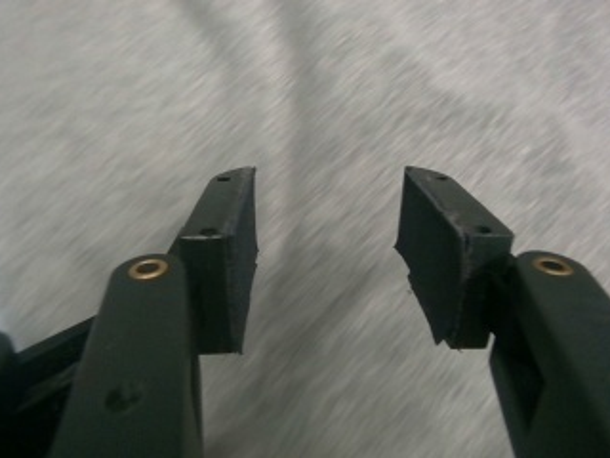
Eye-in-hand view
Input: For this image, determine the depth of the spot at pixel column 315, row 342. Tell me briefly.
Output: The depth is 116 millimeters.
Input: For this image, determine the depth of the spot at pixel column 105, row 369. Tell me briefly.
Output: That's 55 millimeters.
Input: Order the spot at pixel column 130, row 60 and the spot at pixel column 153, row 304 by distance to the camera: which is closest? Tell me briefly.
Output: The spot at pixel column 153, row 304, by the look of it.
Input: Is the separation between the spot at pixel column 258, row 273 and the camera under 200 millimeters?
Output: yes
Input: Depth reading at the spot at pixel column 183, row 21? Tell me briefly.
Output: Roughly 156 millimeters.
